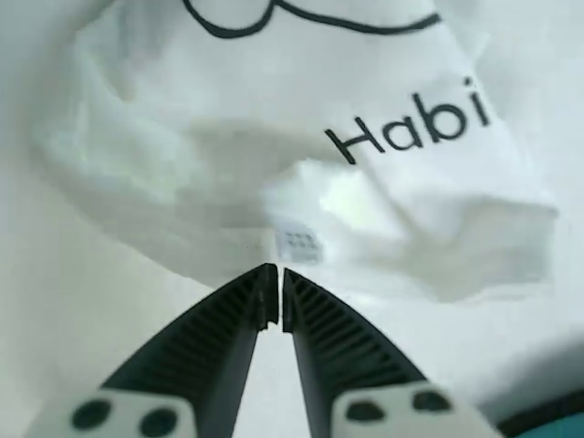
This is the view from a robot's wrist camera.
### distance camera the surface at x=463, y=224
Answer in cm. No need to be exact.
It's roughly 18 centimeters from the lens.

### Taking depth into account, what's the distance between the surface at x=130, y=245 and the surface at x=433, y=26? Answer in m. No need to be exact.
0.16 meters or so.

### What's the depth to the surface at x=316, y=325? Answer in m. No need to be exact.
It's 0.10 meters away.

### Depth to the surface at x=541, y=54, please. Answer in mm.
Maybe 161 millimeters.

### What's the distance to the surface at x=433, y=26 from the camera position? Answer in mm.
Close to 152 millimeters.

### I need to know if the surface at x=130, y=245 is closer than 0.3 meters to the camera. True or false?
True.

